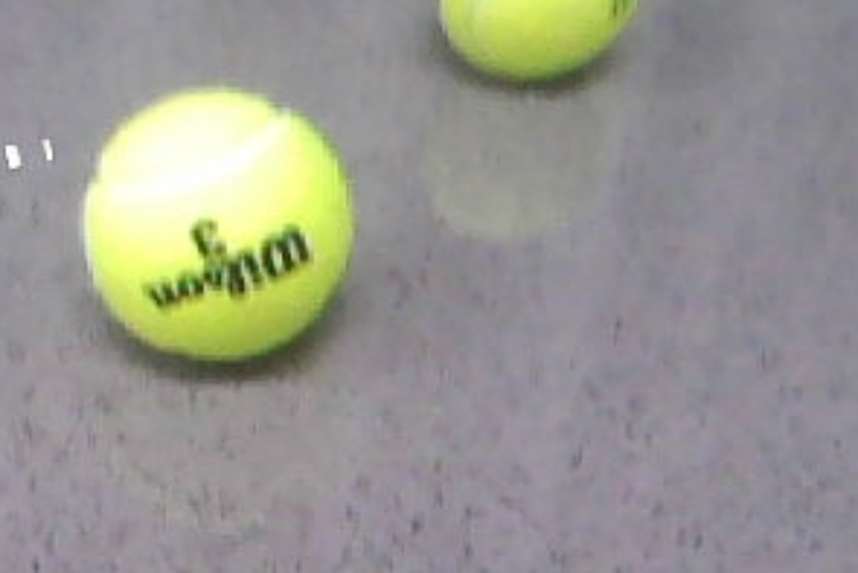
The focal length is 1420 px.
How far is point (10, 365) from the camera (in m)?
0.38
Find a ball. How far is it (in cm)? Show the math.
Pixel: (216, 199)
Edge pixels: (82, 223), (353, 223)
Apparent size = 353 - 82 = 271 px
Real size ≈ 6.7 cm
Distance from the camera = focal length × real size / apparent size = 1420 × 6.7 / 271 = 35.1 cm
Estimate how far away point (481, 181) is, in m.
0.44
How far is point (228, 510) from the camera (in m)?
0.34
